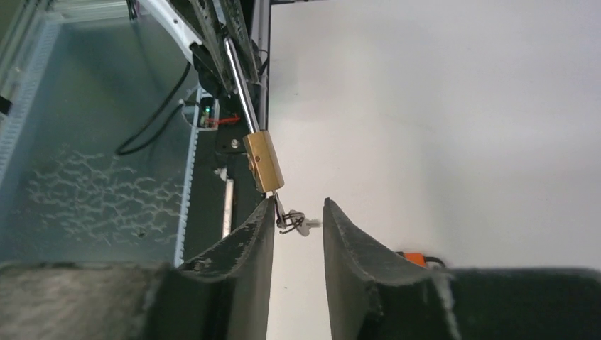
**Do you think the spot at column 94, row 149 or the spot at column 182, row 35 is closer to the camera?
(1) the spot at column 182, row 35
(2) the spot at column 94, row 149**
1

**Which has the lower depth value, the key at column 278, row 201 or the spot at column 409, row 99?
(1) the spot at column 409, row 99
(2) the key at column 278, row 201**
2

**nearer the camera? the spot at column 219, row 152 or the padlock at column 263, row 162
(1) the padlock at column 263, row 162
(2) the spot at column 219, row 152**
1

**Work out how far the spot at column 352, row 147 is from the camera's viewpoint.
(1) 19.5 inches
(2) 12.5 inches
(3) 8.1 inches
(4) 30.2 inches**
1

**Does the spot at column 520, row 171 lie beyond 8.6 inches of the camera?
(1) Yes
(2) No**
1

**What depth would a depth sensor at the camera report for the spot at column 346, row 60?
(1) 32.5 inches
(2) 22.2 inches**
2

